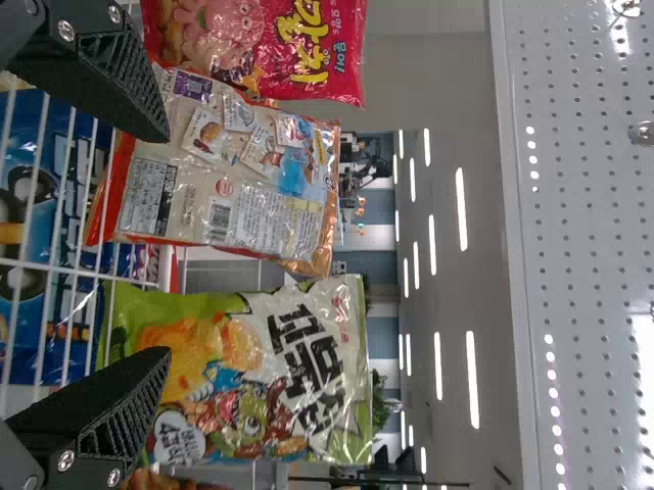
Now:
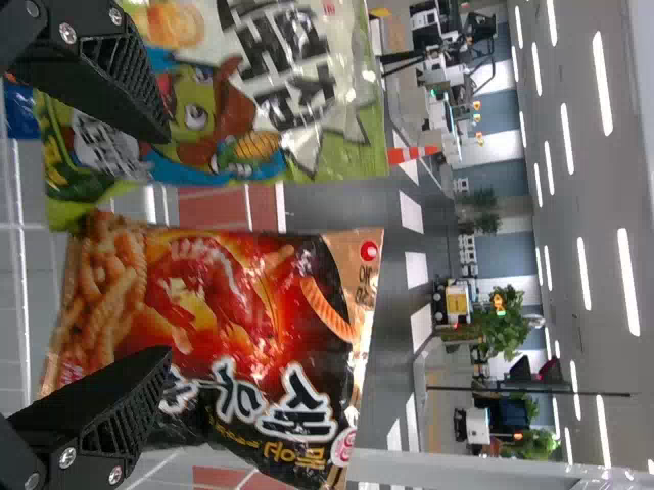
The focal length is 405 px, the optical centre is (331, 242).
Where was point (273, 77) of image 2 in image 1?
[308, 395]
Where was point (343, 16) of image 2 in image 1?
[353, 343]
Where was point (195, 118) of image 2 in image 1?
[251, 427]
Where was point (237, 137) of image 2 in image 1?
[279, 441]
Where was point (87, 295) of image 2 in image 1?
out of view
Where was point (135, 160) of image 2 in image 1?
[199, 456]
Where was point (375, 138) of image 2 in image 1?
[365, 431]
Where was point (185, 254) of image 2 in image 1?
out of view
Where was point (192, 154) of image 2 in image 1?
[244, 453]
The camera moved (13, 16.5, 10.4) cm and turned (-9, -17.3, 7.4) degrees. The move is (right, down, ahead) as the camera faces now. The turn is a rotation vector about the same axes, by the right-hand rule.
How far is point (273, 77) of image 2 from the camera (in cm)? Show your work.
Same point in image 1: (308, 395)
Lens distortion: small
Corrected for the turn = (308, 395) rotated by (9, 17.3, -7.4) degrees = (446, 323)
Parallax in y = 323 - 77 = 246 px
Pixels from centre = 323 - 242 = 81 px
Depth = (focal length * move down - pixels from centre * move ahead) / parallax = (405 * 16.5 - 81 * 10.4) / 246 = (6682.5 - 842.4) / 246 = 5840.1 / 246 = 23.7 cm
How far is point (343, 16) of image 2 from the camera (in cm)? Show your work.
Same point in image 1: (353, 343)
Lens distortion: small
Corrected for the turn = (353, 343) rotated by (9, 17.3, -7.4) degrees = (489, 270)
Parallax in y = 270 - 16 = 254 px
Pixels from centre = 270 - 242 = 28 px
Depth = (focal length * move down - pixels from centre * move ahead) / parallax = (405 * 16.5 - 28 * 10.4) / 254 = (6682.5 - 291.2) / 254 = 6391.3 / 254 = 25.2 cm
